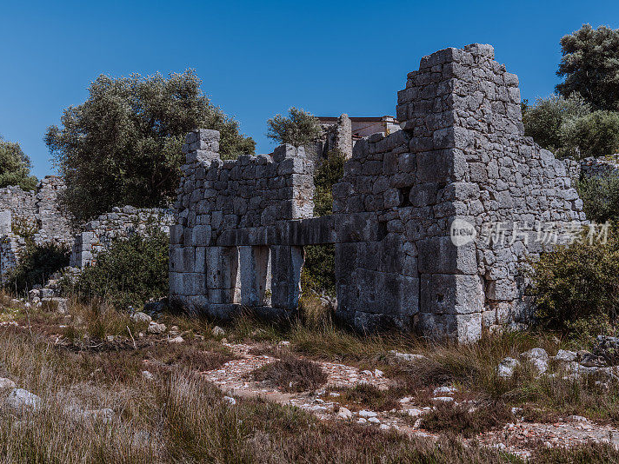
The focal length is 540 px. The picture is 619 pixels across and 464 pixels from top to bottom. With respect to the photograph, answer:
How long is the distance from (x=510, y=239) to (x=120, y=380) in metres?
6.02

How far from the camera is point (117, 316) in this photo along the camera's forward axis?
10808 mm

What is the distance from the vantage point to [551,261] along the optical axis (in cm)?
864

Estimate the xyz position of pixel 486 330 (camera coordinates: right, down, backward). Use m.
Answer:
(2.56, 1.43, -7.81)

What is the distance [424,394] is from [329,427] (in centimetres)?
162

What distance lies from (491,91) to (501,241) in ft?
7.62

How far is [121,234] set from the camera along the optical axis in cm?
1501

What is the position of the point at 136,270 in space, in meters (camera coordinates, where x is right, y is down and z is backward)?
(-4.52, 1.01, -13.84)

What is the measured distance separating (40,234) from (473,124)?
51.6 feet

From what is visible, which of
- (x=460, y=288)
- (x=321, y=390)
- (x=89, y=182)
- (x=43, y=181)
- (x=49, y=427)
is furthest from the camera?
(x=43, y=181)

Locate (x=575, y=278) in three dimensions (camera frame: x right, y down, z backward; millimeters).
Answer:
(3961, 692, -8071)

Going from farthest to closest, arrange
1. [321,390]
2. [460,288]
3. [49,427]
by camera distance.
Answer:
[460,288], [321,390], [49,427]

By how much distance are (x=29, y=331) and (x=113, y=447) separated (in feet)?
21.6

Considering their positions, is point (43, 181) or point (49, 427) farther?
point (43, 181)

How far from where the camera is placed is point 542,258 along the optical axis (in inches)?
348

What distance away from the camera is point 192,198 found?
12.6m

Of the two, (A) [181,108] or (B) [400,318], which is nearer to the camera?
(B) [400,318]

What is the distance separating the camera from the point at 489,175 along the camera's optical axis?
8.17 metres

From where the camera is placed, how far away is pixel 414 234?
26.8 ft

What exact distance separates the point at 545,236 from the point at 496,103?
2.44 metres

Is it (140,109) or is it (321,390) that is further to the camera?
(140,109)

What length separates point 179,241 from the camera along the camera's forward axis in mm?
12720

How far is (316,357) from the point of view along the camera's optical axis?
27.0 ft
